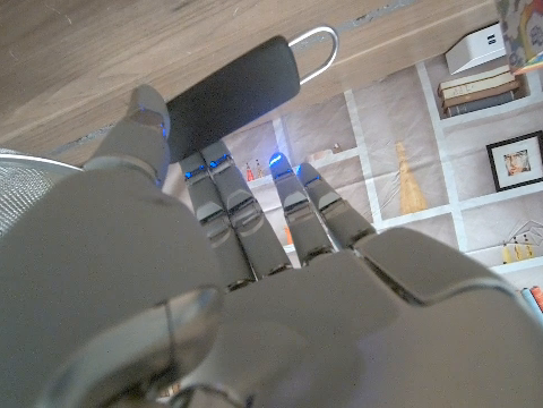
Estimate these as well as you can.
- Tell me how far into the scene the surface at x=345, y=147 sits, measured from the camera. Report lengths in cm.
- 57.6 cm.
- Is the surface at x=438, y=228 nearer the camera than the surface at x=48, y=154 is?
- Nope.
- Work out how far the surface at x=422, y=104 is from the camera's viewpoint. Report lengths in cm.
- 54.9 cm.
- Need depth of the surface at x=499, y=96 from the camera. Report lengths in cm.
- 53.5 cm.
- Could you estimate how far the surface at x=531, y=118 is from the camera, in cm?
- 52.6 cm.
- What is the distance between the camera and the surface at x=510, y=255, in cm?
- 53.0 cm.
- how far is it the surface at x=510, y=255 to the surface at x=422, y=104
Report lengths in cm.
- 34.7 cm.
